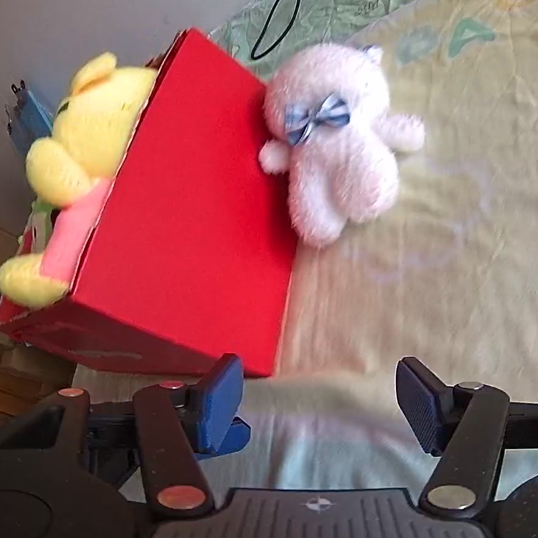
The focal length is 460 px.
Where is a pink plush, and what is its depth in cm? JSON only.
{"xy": [328, 117], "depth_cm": 25.5}
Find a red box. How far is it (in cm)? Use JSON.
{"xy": [184, 270], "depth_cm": 23.6}
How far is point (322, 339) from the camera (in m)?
0.25
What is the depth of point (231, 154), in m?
0.28
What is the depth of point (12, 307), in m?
0.39
